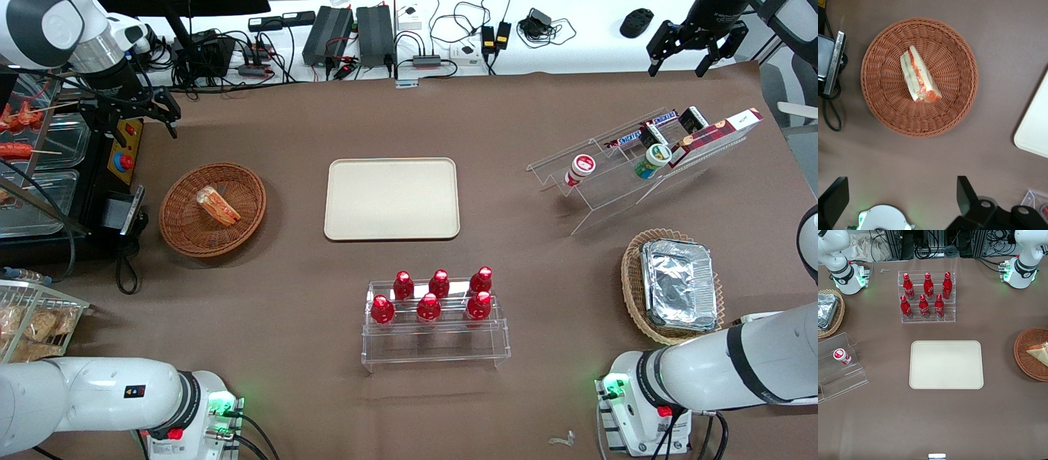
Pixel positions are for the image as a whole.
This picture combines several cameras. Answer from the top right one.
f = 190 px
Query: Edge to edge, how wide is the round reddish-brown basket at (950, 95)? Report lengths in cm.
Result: about 29.0 cm
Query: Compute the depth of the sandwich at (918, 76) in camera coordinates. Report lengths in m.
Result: about 0.411 m
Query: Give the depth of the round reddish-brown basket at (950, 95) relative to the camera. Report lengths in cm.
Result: about 50.7 cm
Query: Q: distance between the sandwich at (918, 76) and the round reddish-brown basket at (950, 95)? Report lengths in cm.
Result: about 13.0 cm
